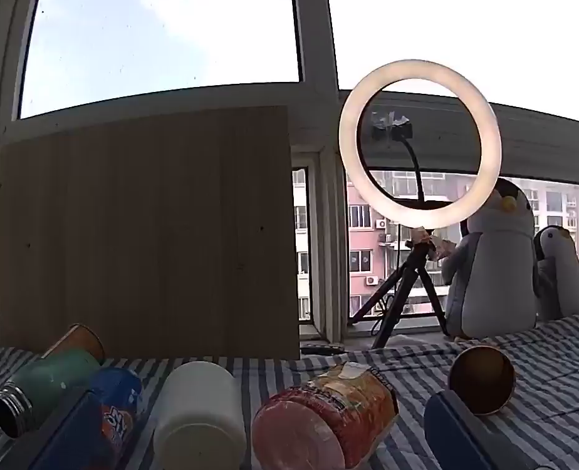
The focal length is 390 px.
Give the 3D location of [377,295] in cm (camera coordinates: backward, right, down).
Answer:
(-63.3, 14.7, 9.8)

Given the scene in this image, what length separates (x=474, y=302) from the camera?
596 millimetres

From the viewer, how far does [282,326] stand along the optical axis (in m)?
0.561

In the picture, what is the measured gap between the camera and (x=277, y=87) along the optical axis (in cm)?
63.9

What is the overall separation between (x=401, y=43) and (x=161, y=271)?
0.615m

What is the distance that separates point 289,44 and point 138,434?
26.26 inches

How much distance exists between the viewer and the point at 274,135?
1.948 feet

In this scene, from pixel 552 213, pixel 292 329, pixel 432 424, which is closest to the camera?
pixel 432 424

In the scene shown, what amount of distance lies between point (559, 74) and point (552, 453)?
0.863 meters

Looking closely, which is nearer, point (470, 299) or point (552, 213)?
point (470, 299)

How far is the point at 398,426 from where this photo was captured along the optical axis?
319 millimetres

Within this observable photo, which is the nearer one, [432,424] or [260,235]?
[432,424]

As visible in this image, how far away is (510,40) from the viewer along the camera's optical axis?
701mm

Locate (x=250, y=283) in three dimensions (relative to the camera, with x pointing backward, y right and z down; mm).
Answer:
(-566, -56, 71)

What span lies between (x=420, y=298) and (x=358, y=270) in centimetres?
12.1

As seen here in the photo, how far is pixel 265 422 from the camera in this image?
241mm

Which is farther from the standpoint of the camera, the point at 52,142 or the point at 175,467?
the point at 52,142

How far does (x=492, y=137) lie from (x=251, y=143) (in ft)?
1.159

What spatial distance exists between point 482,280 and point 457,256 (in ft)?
0.201

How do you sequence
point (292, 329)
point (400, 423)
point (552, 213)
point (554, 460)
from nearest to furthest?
point (554, 460)
point (400, 423)
point (292, 329)
point (552, 213)

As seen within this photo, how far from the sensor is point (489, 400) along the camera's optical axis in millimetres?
331

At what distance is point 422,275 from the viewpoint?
0.593m

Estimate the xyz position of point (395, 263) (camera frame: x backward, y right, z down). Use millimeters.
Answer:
(-676, 188, 47)
